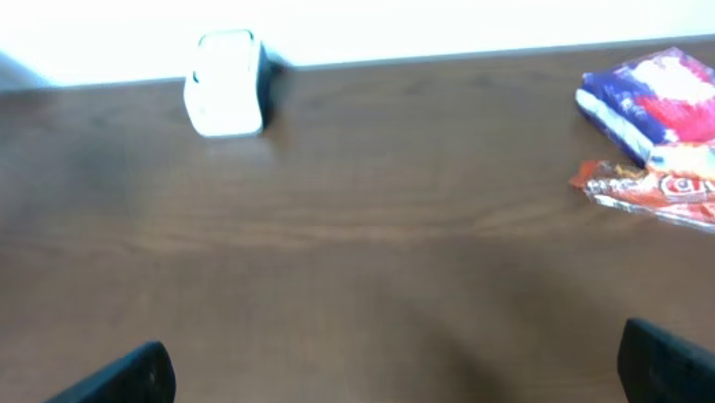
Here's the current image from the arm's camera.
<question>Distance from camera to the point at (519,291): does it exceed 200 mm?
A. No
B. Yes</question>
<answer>B.</answer>
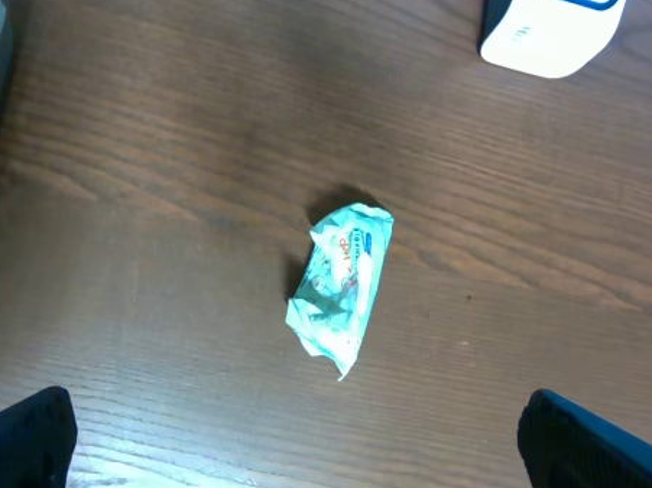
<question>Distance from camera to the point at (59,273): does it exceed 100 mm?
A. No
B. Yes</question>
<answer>B.</answer>
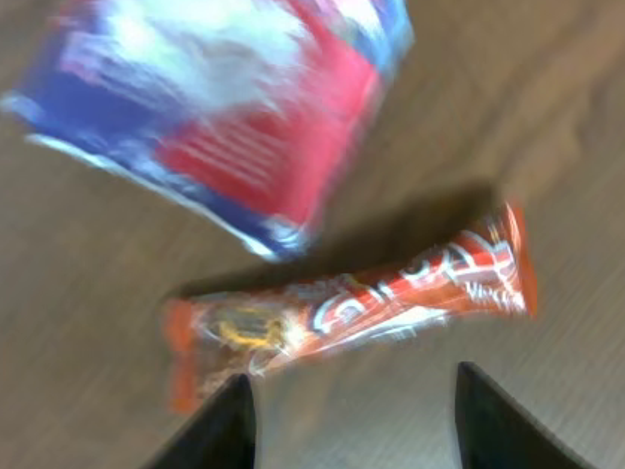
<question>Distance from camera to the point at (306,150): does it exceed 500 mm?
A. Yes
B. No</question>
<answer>B.</answer>
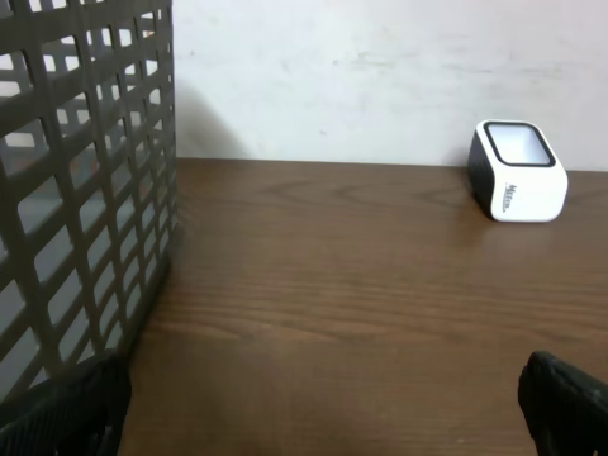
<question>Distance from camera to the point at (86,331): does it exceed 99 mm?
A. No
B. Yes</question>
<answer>B.</answer>
